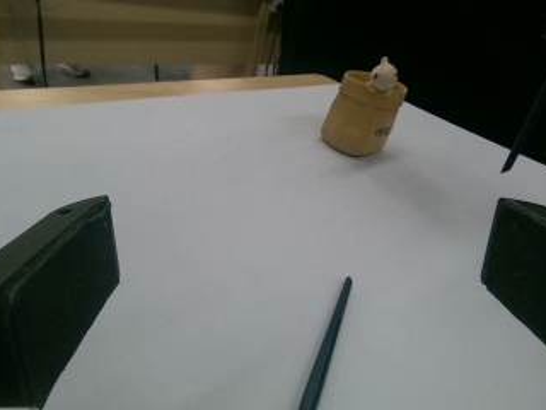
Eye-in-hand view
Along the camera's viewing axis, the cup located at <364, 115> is 398 millimetres out.
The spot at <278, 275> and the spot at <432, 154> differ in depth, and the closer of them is the spot at <278, 275>.
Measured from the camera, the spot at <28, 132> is 315 millimetres away.
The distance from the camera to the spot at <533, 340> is 249 millimetres.
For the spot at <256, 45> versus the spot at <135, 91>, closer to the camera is the spot at <135, 91>.
